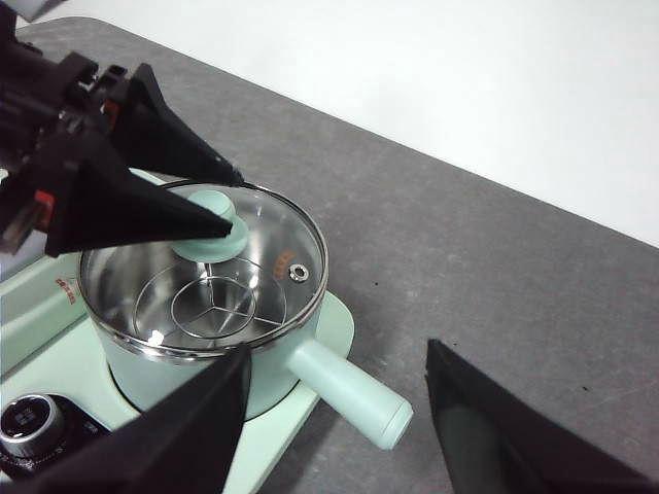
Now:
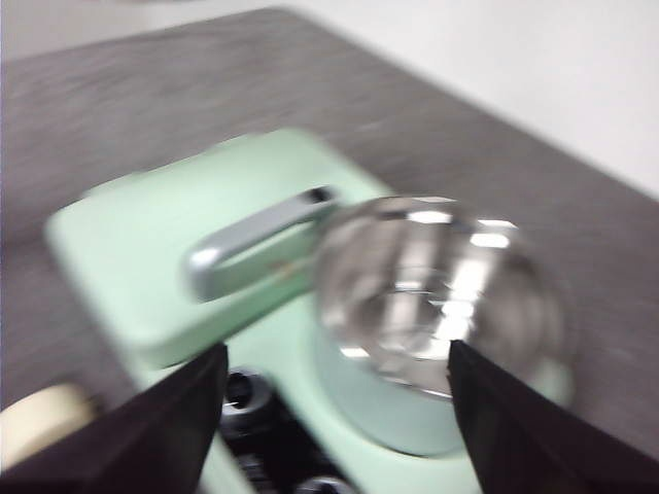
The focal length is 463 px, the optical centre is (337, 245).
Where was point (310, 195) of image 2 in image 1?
hidden
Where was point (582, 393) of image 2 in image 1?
[386, 335]
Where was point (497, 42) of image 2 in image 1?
[280, 41]
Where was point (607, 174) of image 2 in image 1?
[393, 148]
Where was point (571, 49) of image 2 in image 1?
[342, 42]
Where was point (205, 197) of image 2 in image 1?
out of view
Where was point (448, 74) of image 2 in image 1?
[245, 75]
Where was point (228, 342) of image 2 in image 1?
[19, 373]
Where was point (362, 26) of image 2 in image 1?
[153, 36]
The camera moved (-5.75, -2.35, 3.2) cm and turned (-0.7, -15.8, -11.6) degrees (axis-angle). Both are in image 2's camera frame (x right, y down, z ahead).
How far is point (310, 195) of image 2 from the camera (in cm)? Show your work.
Match in image 1: hidden, so can't triangulate
Depth by eye ~ 35.6 cm
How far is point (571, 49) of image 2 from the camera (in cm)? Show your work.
Match in image 1: (342, 42)
Lens distortion: small
With the camera's turn undone = (342, 42) rotated by (0.7, 15.8, 11.6) degrees = (518, 43)
Parallax in x = 518 - 571 = -53 px
Pixels from centre = 518 - 337 = 181 px
Depth = (focal length * move right - pixels from centre * move ahead) / parallax = (463 * (-5.75) - 181 * 3.2) / (-53) = (-2662.25 - 579.2) / (-53) = -3241.45 / (-53) = 61.2 cm
